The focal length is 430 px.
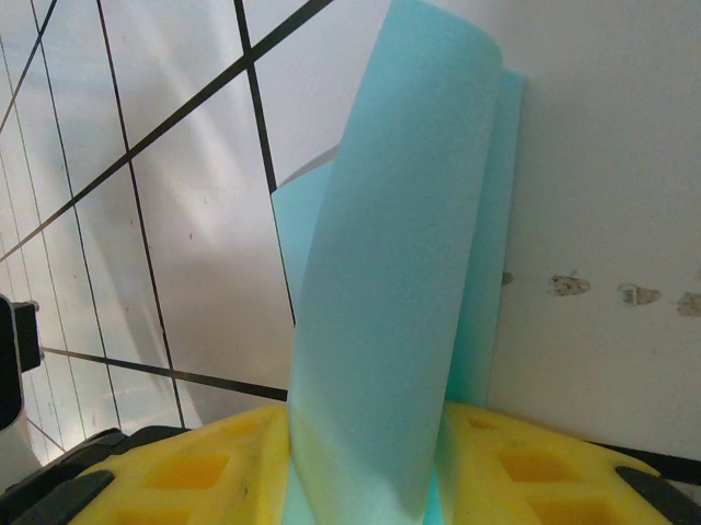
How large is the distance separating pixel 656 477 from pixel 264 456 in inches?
2.33

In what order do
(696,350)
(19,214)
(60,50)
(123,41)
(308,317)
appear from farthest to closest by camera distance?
1. (19,214)
2. (60,50)
3. (123,41)
4. (308,317)
5. (696,350)

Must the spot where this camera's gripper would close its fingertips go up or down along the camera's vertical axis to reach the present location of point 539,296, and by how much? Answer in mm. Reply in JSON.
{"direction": "up", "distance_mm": 29}

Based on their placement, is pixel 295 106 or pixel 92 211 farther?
pixel 92 211

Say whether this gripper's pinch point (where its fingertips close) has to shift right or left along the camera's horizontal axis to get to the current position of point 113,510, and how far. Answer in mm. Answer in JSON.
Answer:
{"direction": "left", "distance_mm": 33}

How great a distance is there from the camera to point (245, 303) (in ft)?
0.469

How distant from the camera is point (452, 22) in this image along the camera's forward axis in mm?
72

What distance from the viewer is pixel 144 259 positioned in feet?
0.649

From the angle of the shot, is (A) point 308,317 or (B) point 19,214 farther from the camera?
(B) point 19,214

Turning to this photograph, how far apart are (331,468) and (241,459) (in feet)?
0.071

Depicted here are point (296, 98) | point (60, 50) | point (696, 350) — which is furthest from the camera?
point (60, 50)

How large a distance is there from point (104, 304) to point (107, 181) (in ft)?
0.251

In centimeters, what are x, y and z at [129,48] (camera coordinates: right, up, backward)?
(-9.0, 8.9, -17.5)

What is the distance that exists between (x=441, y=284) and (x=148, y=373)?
19.2 centimetres

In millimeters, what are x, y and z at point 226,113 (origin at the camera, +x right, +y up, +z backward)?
(-38, 48, -134)

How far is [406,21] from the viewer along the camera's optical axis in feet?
0.241

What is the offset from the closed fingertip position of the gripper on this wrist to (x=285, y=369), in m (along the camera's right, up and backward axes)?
(-0.022, 0.003, -0.040)

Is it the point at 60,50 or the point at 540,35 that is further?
the point at 60,50

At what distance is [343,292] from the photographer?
0.080 m

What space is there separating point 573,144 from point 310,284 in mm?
51

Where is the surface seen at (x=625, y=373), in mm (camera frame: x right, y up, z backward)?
(44, -17, -68)

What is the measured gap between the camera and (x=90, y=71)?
0.208 metres

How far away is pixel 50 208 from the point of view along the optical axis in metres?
0.304

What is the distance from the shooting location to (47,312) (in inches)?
14.33

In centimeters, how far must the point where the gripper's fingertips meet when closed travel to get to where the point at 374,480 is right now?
1.4

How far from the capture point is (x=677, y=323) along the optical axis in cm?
6.3
